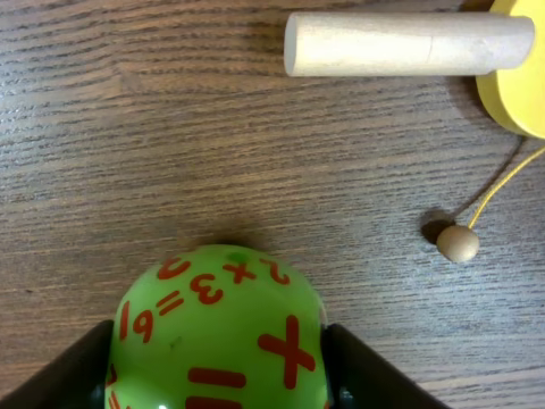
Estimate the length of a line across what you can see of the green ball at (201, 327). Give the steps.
True size ≈ 4.8 cm
Edges: (114, 327), (321, 327)
Size in pixels = 321 - 114 = 207 px
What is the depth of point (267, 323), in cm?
7.6
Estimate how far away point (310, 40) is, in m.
0.086
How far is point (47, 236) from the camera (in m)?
0.122
